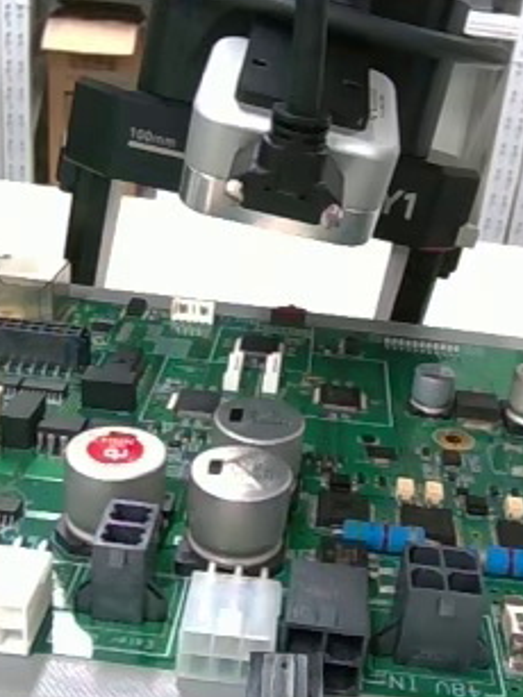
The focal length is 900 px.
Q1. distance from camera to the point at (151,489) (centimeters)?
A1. It's roughly 16.3 cm from the lens.

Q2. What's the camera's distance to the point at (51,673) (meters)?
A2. I'd say 0.135 m.

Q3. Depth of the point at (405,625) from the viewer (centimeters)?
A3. Looks like 13.9 cm.

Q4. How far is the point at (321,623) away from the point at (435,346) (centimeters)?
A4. 13.7 cm

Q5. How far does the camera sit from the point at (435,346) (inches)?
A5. Roughly 10.1 in from the viewpoint.

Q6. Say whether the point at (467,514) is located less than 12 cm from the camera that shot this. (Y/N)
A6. N

